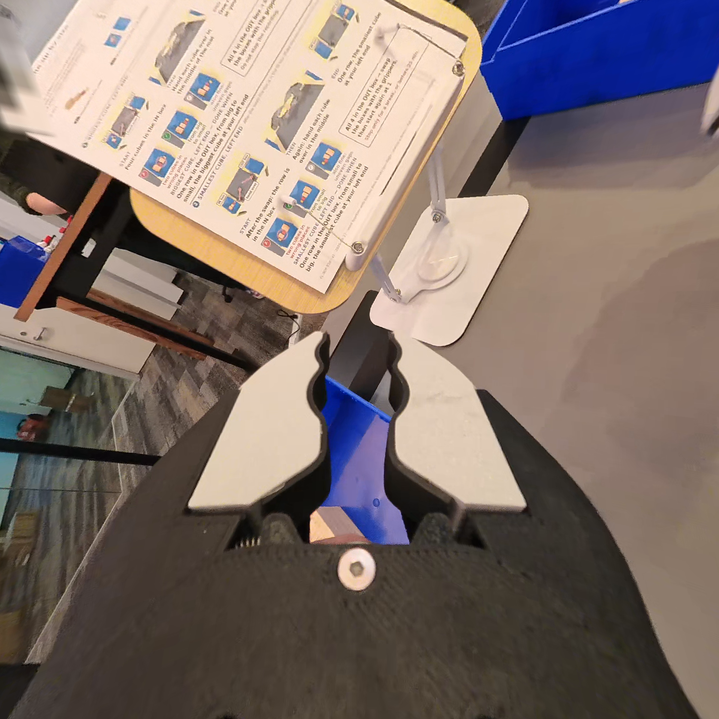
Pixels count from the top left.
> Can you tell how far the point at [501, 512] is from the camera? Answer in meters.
around 0.061 m
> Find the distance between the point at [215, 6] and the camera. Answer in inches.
around 11.6 in
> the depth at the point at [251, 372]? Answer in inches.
around 79.4 in
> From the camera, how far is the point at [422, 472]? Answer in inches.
around 2.7 in
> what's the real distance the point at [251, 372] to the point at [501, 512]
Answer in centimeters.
around 209.5 cm
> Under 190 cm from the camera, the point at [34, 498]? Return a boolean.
false
